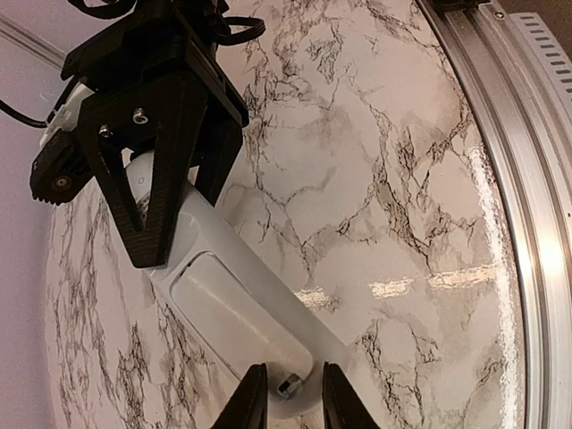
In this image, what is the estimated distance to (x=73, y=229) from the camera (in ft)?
1.399

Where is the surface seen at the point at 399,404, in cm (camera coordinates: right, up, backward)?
(8.0, -13.7, -18.7)

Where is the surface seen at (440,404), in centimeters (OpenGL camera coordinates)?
(10.9, -13.5, -17.5)

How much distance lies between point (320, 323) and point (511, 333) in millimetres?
160

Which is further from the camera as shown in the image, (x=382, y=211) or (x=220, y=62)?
(x=220, y=62)

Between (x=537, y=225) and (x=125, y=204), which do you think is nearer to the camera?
(x=125, y=204)

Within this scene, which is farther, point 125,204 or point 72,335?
point 72,335

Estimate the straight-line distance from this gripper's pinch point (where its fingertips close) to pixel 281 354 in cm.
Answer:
1.0

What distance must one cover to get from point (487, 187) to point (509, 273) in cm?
6.7

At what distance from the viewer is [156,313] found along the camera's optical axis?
0.301m

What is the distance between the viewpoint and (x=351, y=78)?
0.267m

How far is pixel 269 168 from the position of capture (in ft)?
0.923

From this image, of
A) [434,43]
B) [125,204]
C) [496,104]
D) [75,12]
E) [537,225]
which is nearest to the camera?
[125,204]

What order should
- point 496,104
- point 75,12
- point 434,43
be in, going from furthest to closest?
point 75,12 → point 434,43 → point 496,104

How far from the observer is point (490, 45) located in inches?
8.43

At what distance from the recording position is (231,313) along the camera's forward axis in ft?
0.349

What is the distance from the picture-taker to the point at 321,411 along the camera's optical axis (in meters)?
0.208

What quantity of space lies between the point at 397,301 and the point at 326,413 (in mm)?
144

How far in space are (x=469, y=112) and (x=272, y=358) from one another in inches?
9.45

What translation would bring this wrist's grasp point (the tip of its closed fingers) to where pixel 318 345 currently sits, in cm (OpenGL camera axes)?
(0.9, 0.6, -1.4)

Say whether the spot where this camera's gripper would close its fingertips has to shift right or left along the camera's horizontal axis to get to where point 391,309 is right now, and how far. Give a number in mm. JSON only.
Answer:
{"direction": "right", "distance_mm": 73}

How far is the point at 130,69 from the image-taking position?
105mm

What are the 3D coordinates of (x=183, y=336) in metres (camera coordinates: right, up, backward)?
(-0.110, -0.118, -0.279)

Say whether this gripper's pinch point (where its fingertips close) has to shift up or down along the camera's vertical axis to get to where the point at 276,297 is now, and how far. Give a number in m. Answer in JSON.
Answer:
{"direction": "up", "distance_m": 0.024}

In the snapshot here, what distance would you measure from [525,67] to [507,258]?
0.180 m

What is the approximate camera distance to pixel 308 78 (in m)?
0.289

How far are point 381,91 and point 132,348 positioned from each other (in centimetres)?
38.9
